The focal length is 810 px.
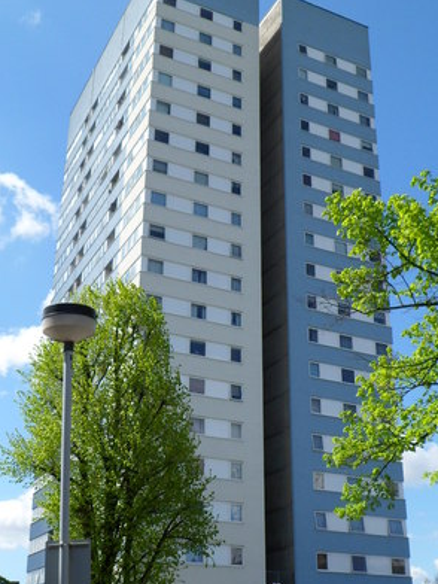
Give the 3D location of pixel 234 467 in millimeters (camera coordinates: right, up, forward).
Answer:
(899, -10066, 45920)

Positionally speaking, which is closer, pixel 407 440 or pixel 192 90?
pixel 407 440

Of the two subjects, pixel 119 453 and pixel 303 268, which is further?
pixel 303 268

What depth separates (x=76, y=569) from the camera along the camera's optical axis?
885 cm

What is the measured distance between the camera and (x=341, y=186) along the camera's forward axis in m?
58.4

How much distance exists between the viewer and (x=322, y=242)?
55.4m

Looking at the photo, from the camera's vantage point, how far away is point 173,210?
5031 centimetres

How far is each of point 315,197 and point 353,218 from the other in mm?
41519

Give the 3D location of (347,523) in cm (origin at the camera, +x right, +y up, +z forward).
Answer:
(790, -1419, 4881)

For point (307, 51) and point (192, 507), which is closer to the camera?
point (192, 507)

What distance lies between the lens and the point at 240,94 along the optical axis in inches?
2236

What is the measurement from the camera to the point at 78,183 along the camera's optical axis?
232 feet

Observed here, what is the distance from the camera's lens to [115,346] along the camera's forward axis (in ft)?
109

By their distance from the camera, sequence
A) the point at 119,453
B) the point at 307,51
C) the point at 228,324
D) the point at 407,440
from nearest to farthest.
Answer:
1. the point at 407,440
2. the point at 119,453
3. the point at 228,324
4. the point at 307,51

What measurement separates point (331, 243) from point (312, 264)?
250 cm

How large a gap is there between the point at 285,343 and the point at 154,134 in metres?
15.7

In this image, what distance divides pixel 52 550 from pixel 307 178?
49.9m

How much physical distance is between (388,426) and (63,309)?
7836 millimetres

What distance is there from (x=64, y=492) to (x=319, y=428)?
138 ft

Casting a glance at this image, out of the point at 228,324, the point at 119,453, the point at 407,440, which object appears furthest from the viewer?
the point at 228,324

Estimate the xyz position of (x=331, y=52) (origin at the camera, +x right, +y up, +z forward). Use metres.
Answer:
(8.64, 18.34, 62.93)

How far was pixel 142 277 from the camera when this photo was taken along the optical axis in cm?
4712

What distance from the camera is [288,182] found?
184 ft
